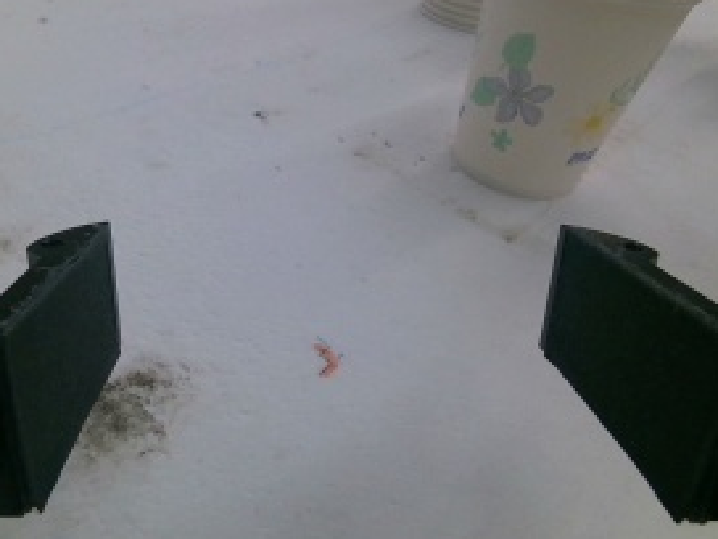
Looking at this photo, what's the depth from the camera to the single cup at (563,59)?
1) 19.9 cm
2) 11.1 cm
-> 1
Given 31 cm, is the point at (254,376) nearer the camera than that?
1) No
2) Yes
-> 2
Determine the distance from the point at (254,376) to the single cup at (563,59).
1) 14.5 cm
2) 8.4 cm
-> 1
